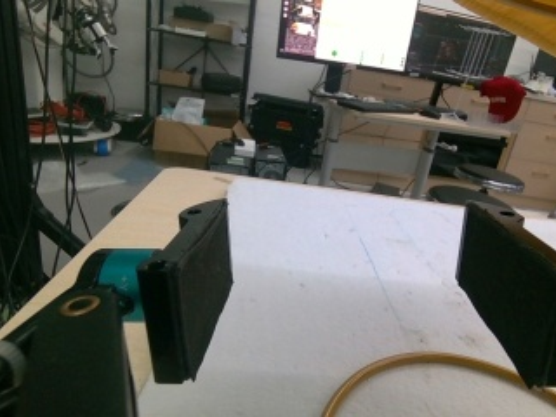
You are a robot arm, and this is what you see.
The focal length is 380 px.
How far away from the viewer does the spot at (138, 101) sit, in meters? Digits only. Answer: 3.11
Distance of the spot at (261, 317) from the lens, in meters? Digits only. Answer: 0.23
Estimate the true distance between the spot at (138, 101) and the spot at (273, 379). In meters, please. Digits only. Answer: 3.26
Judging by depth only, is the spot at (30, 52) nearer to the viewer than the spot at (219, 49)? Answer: yes
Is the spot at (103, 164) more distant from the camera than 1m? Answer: yes
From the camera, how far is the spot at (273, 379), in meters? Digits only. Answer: 0.19
